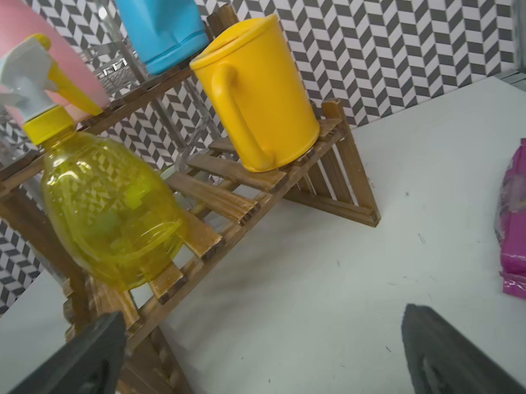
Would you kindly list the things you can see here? I can see a wooden rack, a yellow spray bottle, a yellow mug, a blue container, a pink container, part of a purple item and two dark gripper fingers.
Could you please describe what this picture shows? A slatted wooden rack holding a clear yellow spray bottle, a yellow mug and other colourful containers stands on a pale surface in front of a patterned backdrop, with dark gripper fingers at the bottom edge.
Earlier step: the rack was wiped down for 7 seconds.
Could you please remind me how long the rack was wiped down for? 7 seconds
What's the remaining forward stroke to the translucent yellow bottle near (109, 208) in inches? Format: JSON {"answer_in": 4.4}
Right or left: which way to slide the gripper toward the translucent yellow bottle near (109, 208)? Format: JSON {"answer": "left"}
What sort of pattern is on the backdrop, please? Black, white and grey geometric cubes
